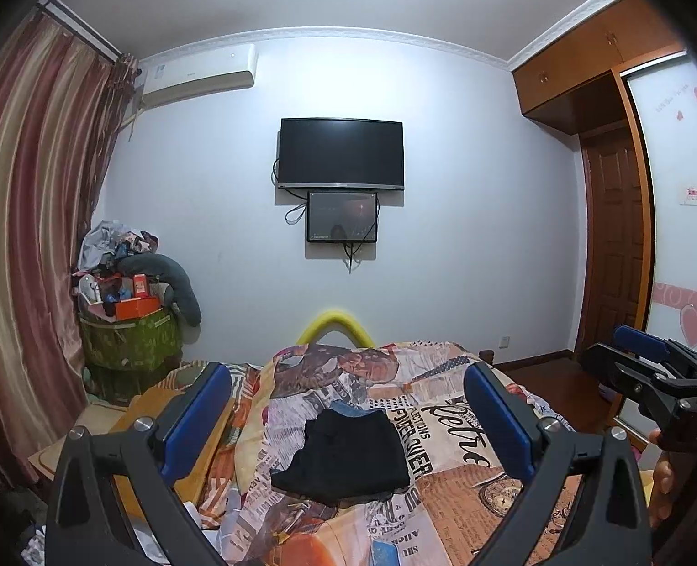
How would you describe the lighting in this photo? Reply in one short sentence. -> The room is fairly dimly lit, with the wall brighter than the darker corners.
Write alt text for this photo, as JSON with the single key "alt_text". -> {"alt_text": "Wide-angle view of a bedroom with dark grippers with blue pads in front of a bed holding folded dark clothing, and a screen on the far wall."}
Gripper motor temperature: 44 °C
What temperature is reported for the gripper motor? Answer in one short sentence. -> The gripper motor temperature is 44 °C.
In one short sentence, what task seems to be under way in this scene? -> Clothing seems to be being folded or handled on a bed with grippers.
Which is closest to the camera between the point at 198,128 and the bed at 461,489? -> The bed at 461,489
